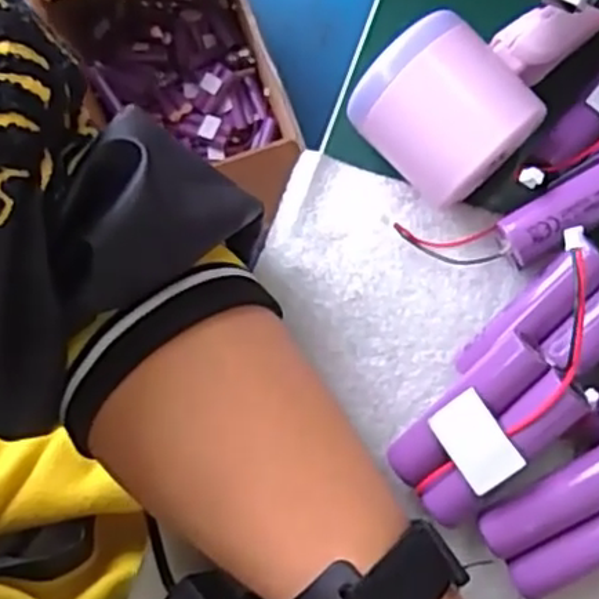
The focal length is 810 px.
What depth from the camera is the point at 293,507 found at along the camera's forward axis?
0.812 ft

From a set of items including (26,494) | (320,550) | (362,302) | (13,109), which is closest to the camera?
(13,109)

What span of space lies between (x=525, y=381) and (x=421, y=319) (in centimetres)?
5.3

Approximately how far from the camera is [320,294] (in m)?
0.313

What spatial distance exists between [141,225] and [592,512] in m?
0.175

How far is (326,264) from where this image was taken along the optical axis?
31.6 centimetres

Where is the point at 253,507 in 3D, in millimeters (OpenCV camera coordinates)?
(-14, 63, 250)

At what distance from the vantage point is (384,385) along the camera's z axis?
1.004 feet

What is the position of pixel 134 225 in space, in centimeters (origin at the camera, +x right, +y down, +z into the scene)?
(-4.9, -2.2, 24.4)

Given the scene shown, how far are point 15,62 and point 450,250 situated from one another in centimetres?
16.8

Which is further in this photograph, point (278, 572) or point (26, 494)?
point (26, 494)

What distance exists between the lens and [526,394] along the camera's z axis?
0.269 meters

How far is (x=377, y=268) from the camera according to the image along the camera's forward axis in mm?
313

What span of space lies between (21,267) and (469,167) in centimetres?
15.0

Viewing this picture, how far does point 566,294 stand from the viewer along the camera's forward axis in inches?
10.79

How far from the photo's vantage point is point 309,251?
319 mm

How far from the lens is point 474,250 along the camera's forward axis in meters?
0.305

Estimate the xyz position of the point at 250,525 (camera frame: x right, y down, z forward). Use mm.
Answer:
(-14, 67, 248)

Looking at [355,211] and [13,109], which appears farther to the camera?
[355,211]

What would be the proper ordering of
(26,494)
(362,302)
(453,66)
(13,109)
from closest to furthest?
(13,109) → (453,66) → (362,302) → (26,494)

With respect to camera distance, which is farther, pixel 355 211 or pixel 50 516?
pixel 50 516

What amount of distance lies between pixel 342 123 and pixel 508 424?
13.3cm

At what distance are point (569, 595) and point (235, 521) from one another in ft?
0.424
